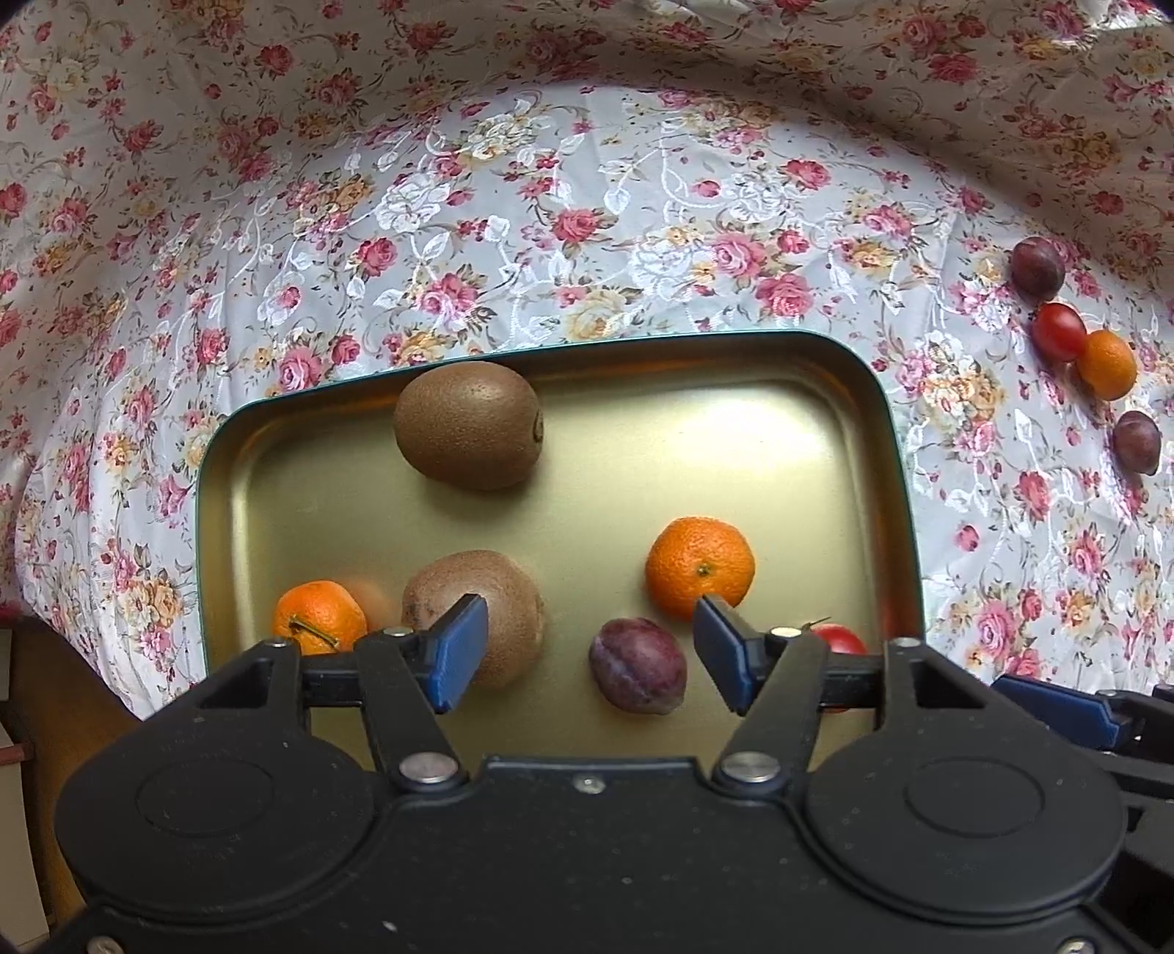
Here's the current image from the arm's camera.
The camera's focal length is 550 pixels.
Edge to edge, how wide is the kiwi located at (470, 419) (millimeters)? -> Approximately 58 mm.
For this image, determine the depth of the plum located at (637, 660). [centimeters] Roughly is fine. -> The camera is 19 cm from the plum located at (637, 660).
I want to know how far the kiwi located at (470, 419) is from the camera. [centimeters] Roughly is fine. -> Estimated at 19 cm.
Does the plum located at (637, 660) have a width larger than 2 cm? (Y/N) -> Y
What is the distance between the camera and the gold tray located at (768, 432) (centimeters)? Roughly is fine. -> Its depth is about 23 cm.
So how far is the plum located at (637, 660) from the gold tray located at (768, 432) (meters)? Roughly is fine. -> About 0.11 m, straight-line.
